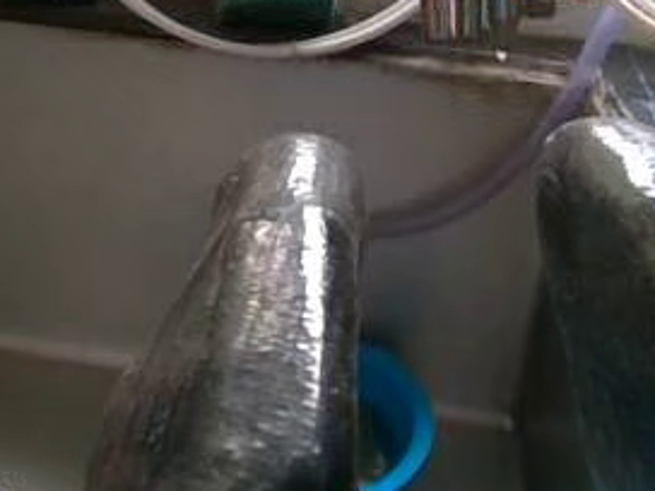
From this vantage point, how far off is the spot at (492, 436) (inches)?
The depth is 23 inches.
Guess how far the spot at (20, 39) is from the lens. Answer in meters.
Depth: 0.53 meters.
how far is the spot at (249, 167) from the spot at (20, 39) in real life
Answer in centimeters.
Best guess: 49 centimeters.
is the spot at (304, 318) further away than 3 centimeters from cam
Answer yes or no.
Yes
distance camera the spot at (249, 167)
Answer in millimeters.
Close to 88 millimeters.
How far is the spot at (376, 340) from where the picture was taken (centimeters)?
It's about 59 centimeters away.
